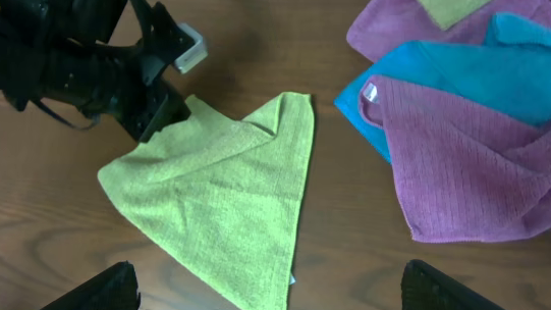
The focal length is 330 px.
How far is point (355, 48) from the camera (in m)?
0.456
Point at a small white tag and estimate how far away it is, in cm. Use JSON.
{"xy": [371, 94], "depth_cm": 42.2}
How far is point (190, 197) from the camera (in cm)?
43.3
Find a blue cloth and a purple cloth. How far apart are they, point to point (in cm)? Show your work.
Blue cloth: at (525, 73), depth ≈ 37.2 cm
Purple cloth: at (495, 174), depth ≈ 34.1 cm
Difference across the image ≈ 12.7 cm
Depth difference = 37.2 - 34.1 = 3.1 cm
Distance = √(difference across the image² + depth difference²) = √(12.7² + 3.1²) = 13.1 cm
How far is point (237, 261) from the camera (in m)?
0.402
